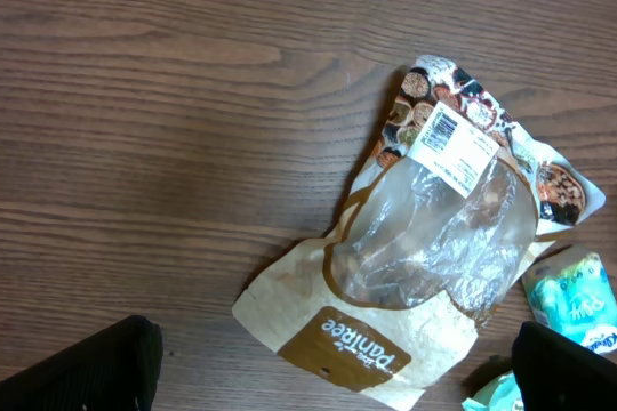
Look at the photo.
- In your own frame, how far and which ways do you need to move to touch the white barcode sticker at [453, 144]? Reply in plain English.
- The TCP reaches the white barcode sticker at [453, 144] after a tool-frame translation of 2.8 in right, 0.3 in up and 5.7 in forward.
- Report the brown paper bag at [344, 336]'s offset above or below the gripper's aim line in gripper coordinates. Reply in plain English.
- For the arm to point straight at the brown paper bag at [344, 336], its up/down shift in the gripper frame is 4.0 in down.
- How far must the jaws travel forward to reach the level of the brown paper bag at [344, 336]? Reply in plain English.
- The brown paper bag at [344, 336] lies ahead of the gripper tips, along the gripper axis, by 4.0 in.
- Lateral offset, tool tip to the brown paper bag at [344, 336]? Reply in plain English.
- Laterally, the brown paper bag at [344, 336] lies away from the gripper tips by 0.3 in right.
